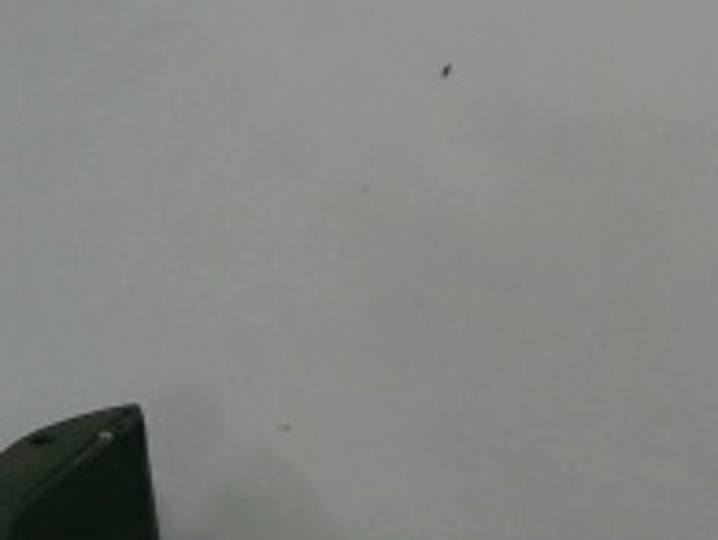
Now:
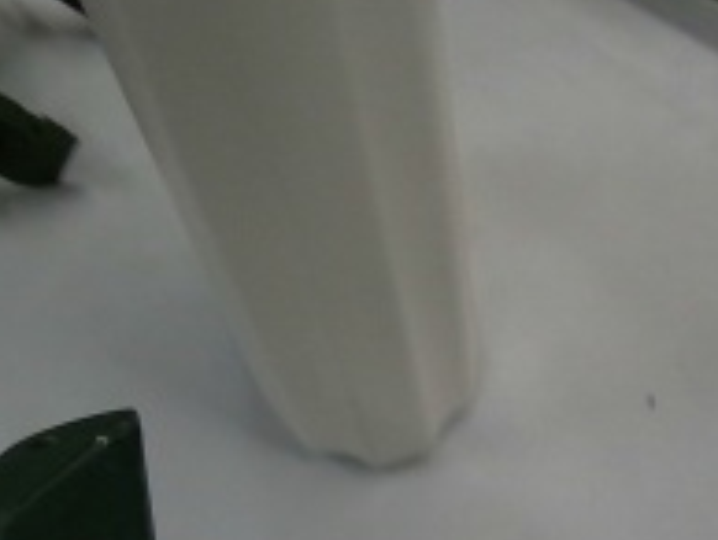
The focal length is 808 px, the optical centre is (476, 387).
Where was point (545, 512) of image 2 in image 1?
[299, 221]
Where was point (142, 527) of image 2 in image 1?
on the gripper
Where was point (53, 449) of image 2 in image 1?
on the gripper
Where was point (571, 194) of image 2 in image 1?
out of view
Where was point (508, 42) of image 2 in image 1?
out of view
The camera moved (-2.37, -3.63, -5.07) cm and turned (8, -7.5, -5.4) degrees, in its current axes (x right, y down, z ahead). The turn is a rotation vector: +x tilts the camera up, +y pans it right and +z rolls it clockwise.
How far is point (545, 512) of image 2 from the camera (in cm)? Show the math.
Same point in image 1: (299, 221)
Lens distortion: small
Corrected for the turn = (299, 221) rotated by (-8, 7.5, 5.4) degrees = (420, 328)
Parallax in y = 328 - 512 = -184 px
Pixels from centre = 328 - 387 = -59 px
Depth = (focal length · move down - pixels from centre · move ahead) / parallax = (808 · (-3.63) - (-59) · (-5.07)) / (-184) = (-2933.04 - 299.13) / (-184) = -3232.17 / (-184) = 17.6 cm
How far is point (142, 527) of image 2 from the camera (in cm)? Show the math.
Same point in image 1: it moves with the camera, so can't triangulate
Estimated depth ≈ 8.1 cm
